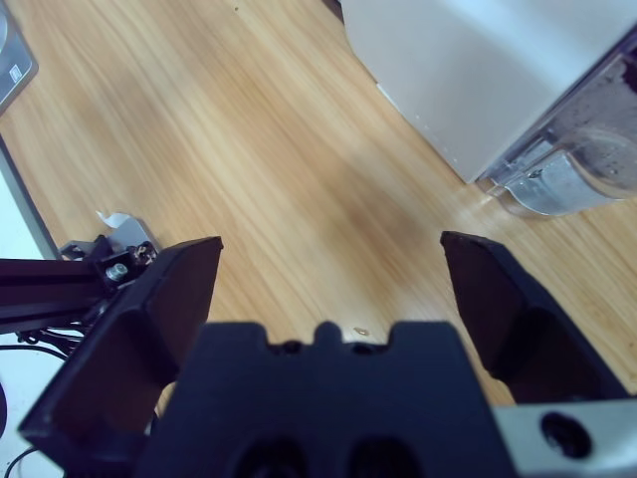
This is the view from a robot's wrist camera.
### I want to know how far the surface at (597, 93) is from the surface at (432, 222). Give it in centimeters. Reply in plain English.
The estimated distance from the surface at (432, 222) to the surface at (597, 93) is 15.8 cm.

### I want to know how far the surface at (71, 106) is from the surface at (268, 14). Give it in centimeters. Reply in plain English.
The estimated distance from the surface at (268, 14) to the surface at (71, 106) is 26.0 cm.

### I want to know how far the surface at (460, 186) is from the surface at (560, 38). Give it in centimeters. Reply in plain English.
The estimated distance from the surface at (560, 38) to the surface at (460, 186) is 15.9 cm.

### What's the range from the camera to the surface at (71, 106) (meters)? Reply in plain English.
The surface at (71, 106) sits 0.347 m from the camera.

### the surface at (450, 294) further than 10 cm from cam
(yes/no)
yes

